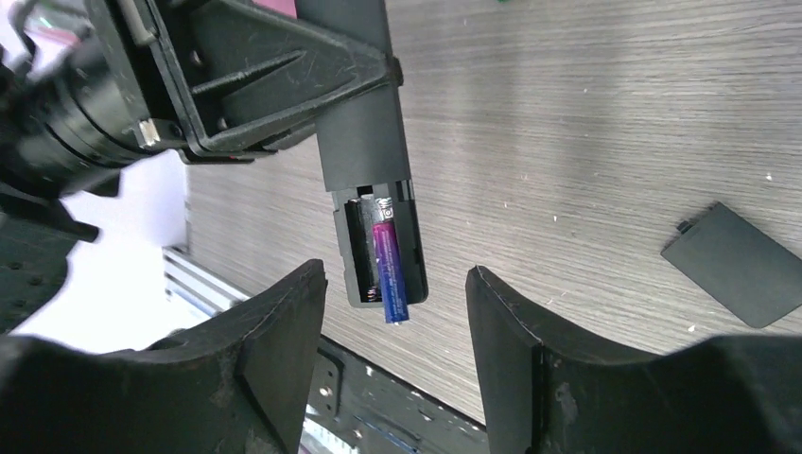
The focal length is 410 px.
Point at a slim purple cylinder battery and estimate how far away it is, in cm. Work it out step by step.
Pixel: (388, 255)
Opposite edges: (380, 197), (397, 323)
Size in the image = √((397 - 380)² + (323 - 197)²) = 127 px
Real size ≈ 5.4 cm
Depth = focal length · real size / size in the image = 410 · 5.4 / 127 = 17.4 cm
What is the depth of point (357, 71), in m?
0.161
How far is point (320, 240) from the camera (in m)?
0.408
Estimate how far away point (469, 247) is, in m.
0.303
